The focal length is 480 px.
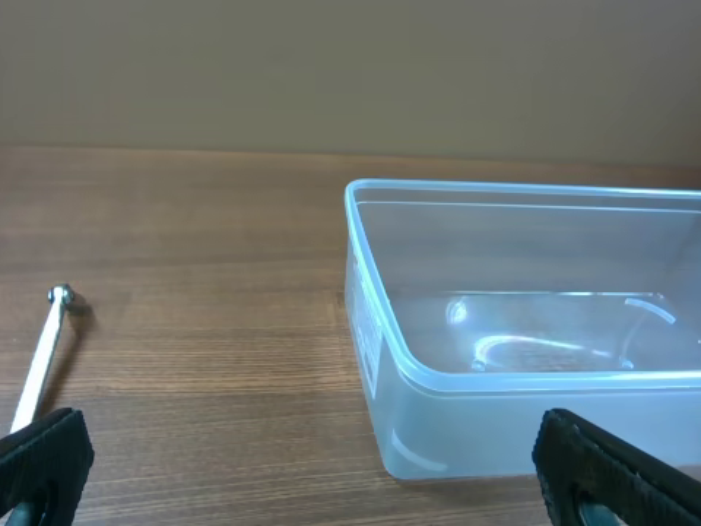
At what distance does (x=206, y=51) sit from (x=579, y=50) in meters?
0.442

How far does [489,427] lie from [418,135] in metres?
0.465

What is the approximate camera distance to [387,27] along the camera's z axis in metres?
0.539

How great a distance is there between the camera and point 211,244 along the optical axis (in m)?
0.419

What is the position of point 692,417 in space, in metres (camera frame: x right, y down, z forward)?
(0.167, 0.075, 0.241)

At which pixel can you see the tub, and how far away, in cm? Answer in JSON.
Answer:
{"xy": [462, 424], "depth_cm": 22.1}

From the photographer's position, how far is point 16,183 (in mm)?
466

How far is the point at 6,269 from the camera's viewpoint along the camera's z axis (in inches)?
14.07

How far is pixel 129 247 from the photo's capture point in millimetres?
400

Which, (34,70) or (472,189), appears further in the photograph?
(34,70)

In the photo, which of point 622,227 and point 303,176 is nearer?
point 622,227

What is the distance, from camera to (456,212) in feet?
1.166

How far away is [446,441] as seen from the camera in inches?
9.21

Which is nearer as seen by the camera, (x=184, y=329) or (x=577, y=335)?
(x=184, y=329)

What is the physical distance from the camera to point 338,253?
43.3 cm

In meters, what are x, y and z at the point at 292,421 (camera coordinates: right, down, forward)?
(-0.035, 0.095, 0.283)

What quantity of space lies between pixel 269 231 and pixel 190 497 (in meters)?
0.260

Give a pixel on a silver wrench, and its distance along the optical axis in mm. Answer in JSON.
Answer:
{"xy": [40, 371], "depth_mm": 273}

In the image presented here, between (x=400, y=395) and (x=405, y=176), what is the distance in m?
0.412
